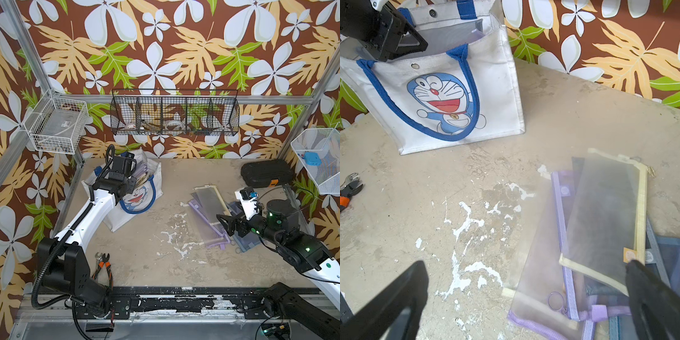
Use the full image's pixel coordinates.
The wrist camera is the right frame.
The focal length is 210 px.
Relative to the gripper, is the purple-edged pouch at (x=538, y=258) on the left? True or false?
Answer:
false
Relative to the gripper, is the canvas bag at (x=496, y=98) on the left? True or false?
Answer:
true
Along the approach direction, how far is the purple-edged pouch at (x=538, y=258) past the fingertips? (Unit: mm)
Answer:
It's 174 millimetres.
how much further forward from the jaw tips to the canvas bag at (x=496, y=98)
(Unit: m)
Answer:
It's 0.383 metres.
